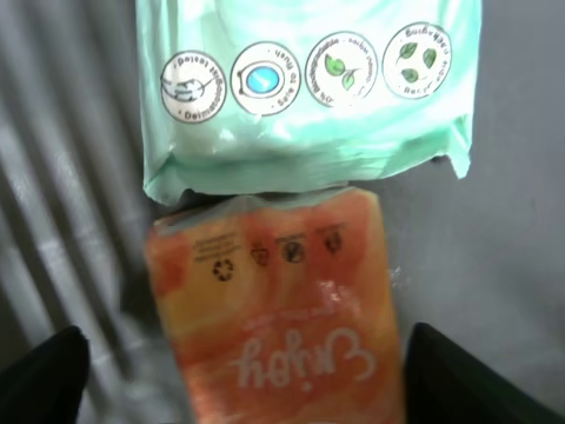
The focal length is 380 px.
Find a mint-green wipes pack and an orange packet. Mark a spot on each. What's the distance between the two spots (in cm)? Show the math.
Mint-green wipes pack: pixel (307, 93), depth ≈ 8.1 cm
Orange packet: pixel (268, 269), depth ≈ 7.8 cm
Offset across the image ≈ 3.8 cm
Depth offset = 8.1 - 7.8 = 0.3 cm
Total distance = √(offset across the image² + depth offset²) = √(3.8² + 0.3²) = 3.8 cm
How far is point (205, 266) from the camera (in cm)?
7.9
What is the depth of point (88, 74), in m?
0.099
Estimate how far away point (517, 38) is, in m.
0.098
